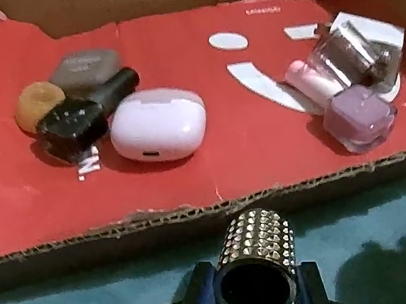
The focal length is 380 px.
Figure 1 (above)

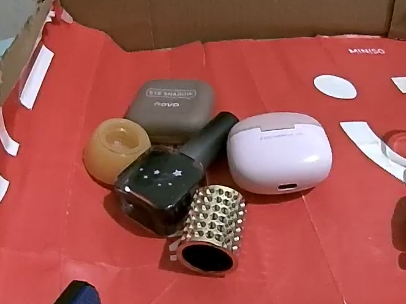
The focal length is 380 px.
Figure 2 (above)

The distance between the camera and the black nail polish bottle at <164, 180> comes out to 0.17 metres.
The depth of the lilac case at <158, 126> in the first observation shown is 0.19 metres.
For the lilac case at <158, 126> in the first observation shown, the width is 0.05 metres.
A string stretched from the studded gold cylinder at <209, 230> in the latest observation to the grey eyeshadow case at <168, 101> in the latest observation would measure 0.10 metres.
